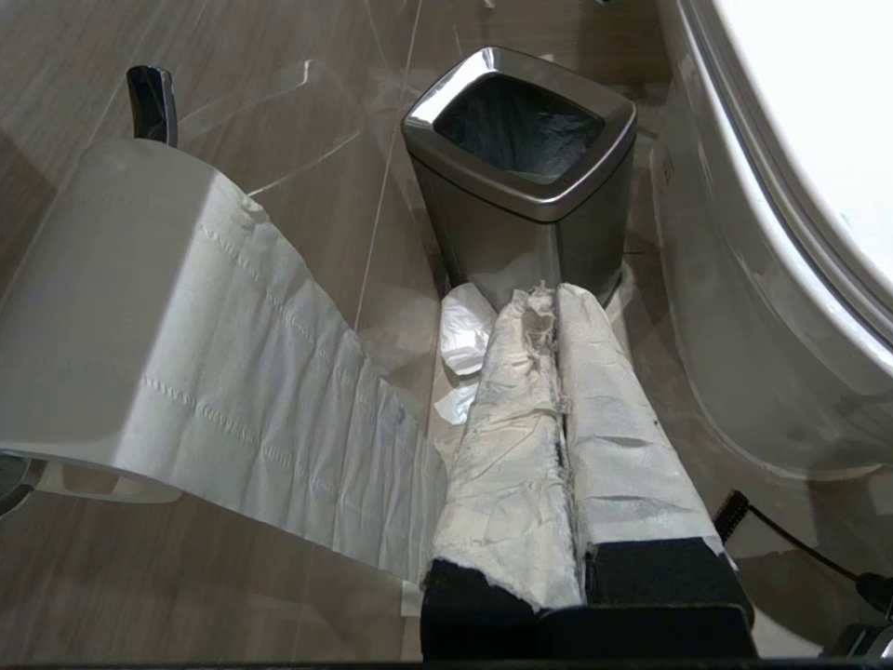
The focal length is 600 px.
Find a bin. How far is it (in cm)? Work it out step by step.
Position in the image: (515, 128)
Endpoints: (414, 169), (629, 190)
Span in pixels = sqrt((629 - 414)**2 + (190 - 169)**2) = 216 px
Physical span ~ 24.2 cm
Depth = focal length * physical span / span in pixels = 600 * 24.2 / 216 = 67.2 cm
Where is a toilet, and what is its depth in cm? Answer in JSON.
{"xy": [867, 159], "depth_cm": 35.9}
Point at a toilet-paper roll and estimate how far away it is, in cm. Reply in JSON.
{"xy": [173, 375], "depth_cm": 17.3}
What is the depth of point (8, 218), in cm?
22.4
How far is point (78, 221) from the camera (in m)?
0.176
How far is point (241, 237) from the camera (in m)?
0.211
